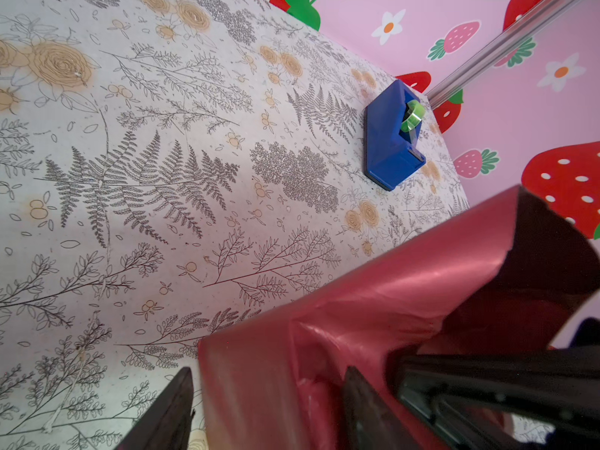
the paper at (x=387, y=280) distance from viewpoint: 4 in
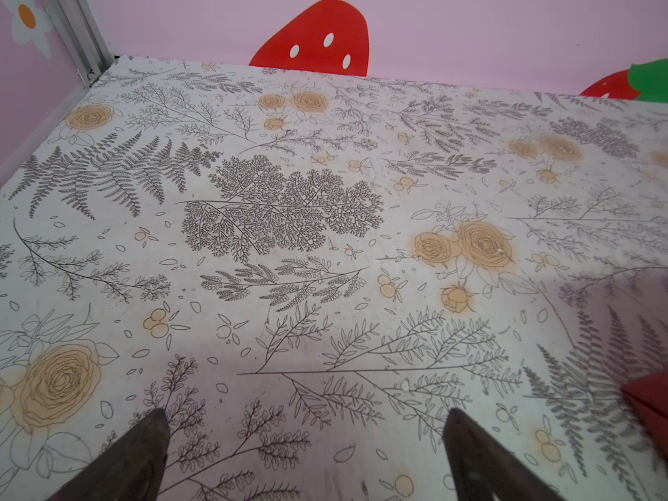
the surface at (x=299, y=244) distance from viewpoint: 8 in
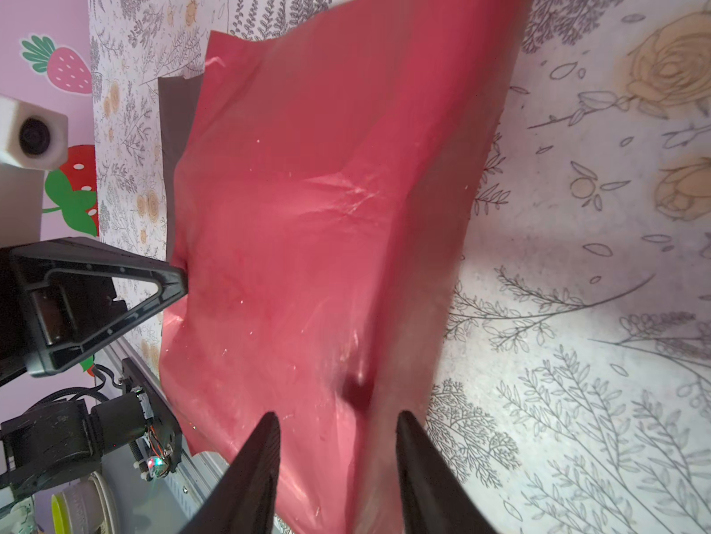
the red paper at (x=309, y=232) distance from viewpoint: 4 in
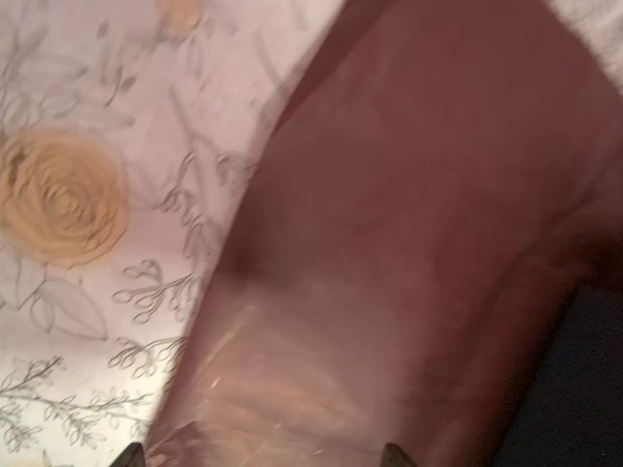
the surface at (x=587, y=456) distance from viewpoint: 7 in
